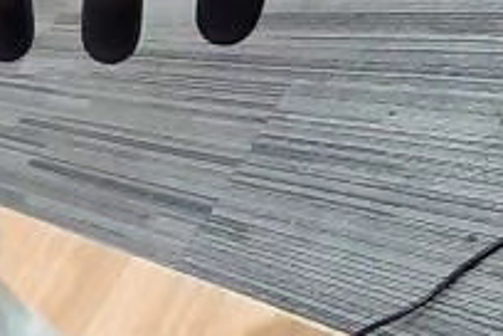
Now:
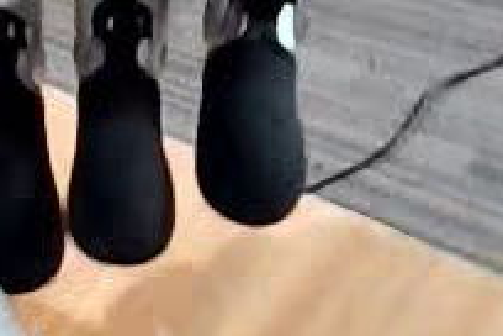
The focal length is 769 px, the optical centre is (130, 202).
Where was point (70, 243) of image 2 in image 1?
moved
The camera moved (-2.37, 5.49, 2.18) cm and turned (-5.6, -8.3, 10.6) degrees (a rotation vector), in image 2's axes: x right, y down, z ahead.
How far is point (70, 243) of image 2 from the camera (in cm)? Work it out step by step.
In image 1: it moved, so can't triangulate
Depth by eye: about 11.8 cm
